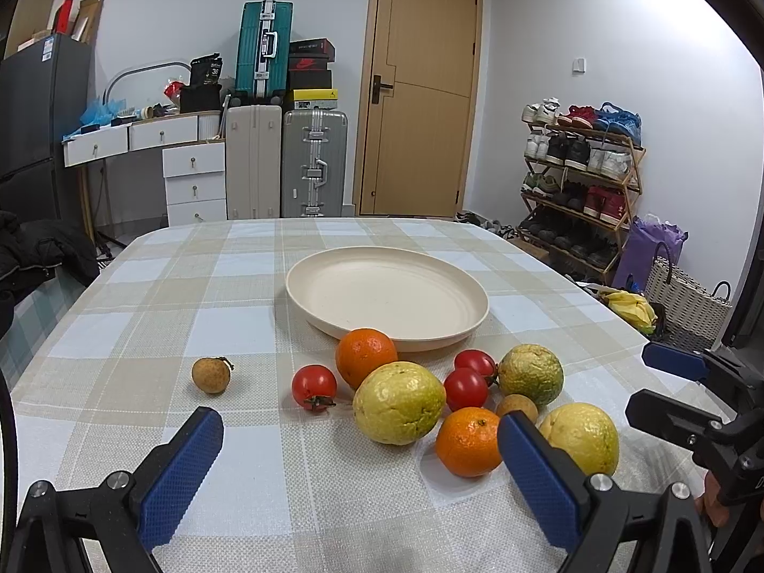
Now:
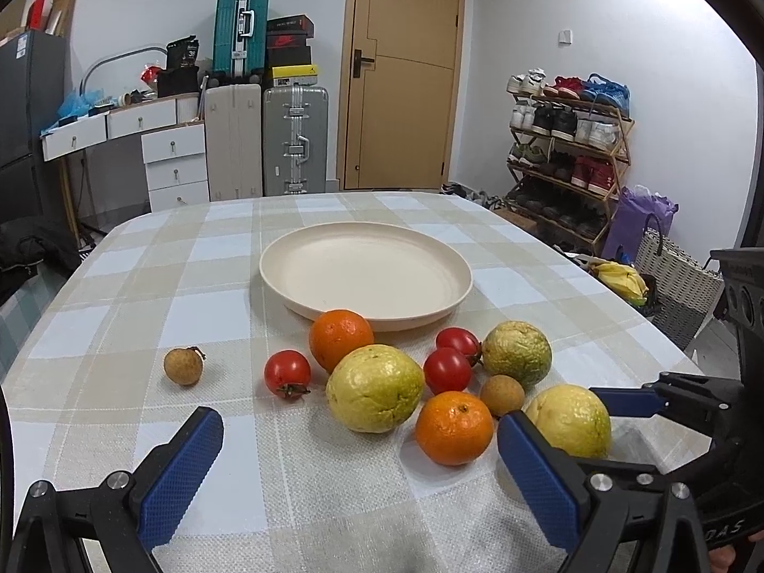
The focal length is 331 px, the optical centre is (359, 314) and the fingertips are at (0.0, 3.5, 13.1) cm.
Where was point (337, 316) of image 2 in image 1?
[364, 334]
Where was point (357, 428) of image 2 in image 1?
[381, 440]
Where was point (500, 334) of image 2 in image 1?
[516, 356]
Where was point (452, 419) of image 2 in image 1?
[471, 432]
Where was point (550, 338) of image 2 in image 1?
[562, 361]
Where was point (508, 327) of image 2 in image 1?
[523, 349]
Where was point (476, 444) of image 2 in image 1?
[493, 456]
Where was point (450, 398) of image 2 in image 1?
[469, 413]
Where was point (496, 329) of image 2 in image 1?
[512, 351]
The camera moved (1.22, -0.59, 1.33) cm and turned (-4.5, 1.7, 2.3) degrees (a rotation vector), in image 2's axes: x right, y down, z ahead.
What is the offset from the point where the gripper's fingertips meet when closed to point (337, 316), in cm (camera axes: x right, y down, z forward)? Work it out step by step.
Same point in image 1: (364, 334)
Lens distortion: small
With the camera's turn undone = (364, 334) rotated by (4.5, -1.7, -2.3) degrees = (354, 308)
Disparity in x = 354 - 337 = 17 px
Pixels from centre = 354 - 359 = -5 px
Depth = (focal length · move right - pixels from centre · move ahead) / disparity = (331 · 1.22 - (-5) · 1.33) / 17 = (403.82 - (-6.65)) / 17 = 410.47 / 17 = 24.1 cm
Right of the camera = (x - centre x) · depth / focal length = (337 - 359) · 24.1 / 331 = -1.6 cm
Down from the camera = (y - centre y) · depth / focal length = (316 - 314) · 24.1 / 331 = 0.1 cm
Offset = (right, down, depth) - fingertips = (-1.6, 0.1, 24.1) - (0.0, 3.5, 13.1) = (-1.6, -3.4, 11.0) cm
Would closing now pinch that exact spot? no
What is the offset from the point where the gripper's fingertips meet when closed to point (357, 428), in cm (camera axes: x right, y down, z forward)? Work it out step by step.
Same point in image 1: (381, 440)
Lens distortion: too large to triangulate
Depth by eye ≈ 18.9 cm
Right of the camera ≈ -0.2 cm
Down from the camera ≈ 6.8 cm
Offset = (right, down, depth) - fingertips = (-0.2, 6.8, 18.9) - (0.0, 3.5, 13.1) = (-0.2, 3.3, 5.8) cm
Would closing now pinch that exact spot? no
